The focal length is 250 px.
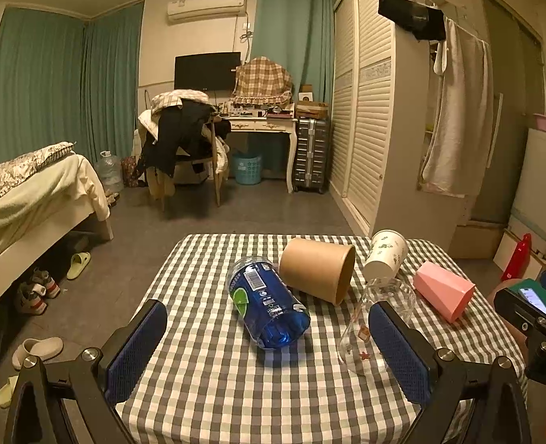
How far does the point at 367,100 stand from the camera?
4.755 feet

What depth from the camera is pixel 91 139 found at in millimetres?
2610

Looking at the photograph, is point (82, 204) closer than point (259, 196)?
Yes

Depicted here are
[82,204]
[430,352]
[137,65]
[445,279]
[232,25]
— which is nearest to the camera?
[430,352]

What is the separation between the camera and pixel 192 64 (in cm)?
214.6

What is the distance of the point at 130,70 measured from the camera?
2.232 meters

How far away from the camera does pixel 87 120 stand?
2.459 metres

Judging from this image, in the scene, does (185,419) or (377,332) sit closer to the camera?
(377,332)

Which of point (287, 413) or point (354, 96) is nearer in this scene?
point (287, 413)

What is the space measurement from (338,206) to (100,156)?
8.075 ft

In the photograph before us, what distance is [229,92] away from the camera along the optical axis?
2296 millimetres

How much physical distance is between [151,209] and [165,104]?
0.917 meters

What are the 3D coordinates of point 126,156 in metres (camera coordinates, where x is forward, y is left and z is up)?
(2.683, 1.871, 0.870)

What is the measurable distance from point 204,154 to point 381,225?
51.05 inches

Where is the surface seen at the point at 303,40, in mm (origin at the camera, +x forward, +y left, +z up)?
(2035, -329, 1886)

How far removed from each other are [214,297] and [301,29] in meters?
2.723

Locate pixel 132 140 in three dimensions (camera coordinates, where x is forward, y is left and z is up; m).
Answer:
(2.616, 1.762, 1.054)

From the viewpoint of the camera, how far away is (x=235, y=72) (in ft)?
7.180

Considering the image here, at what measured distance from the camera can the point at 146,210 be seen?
185.0 cm

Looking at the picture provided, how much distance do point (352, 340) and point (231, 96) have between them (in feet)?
8.180

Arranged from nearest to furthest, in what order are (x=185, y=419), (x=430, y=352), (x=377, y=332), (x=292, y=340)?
1. (x=430, y=352)
2. (x=377, y=332)
3. (x=185, y=419)
4. (x=292, y=340)

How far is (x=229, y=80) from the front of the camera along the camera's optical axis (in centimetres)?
223.0

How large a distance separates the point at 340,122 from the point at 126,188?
2.286 metres
